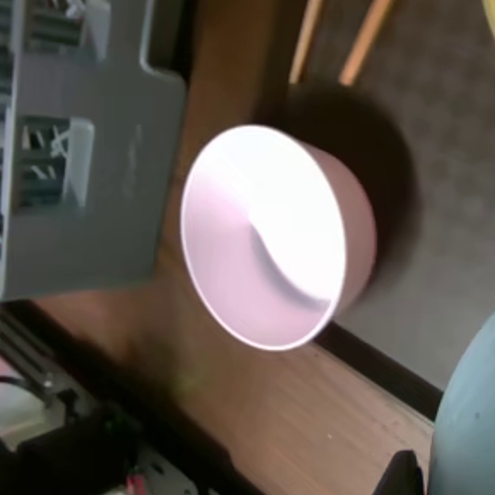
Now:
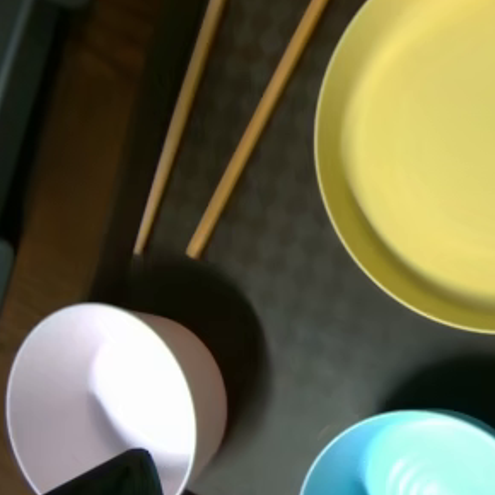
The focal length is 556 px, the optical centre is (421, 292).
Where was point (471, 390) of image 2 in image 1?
out of view
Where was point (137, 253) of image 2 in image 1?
[293, 82]
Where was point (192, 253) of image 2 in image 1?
[345, 80]
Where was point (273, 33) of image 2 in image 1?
out of view
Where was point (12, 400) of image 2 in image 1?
[187, 223]
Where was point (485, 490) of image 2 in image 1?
out of view
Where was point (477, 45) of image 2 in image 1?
out of view
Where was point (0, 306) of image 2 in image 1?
[177, 141]
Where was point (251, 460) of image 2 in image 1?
[397, 298]
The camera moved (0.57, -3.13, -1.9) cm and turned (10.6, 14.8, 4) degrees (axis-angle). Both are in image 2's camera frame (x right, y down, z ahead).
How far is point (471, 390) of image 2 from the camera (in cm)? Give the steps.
Match in image 1: out of view, so can't triangulate
Depth by eye ≈ 28.0 cm
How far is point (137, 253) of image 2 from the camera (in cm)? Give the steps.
Match in image 1: (293, 82)
Lens distortion: small
With the camera's turn undone = (293, 82) rotated by (-10.6, -14.8, -4) degrees = (128, 193)
Shift in y = 193 − 253 = -60 px
Pixels from centre = 193 − 292 = -99 px
Depth = (focal length × move down − pixels from centre × move ahead) / shift = (556 × (-3.13) − (-99) × (-1.9)) / (-60) = (-1740.28 − 188.1) / (-60) = -1928.38 / (-60) = 32.1 cm
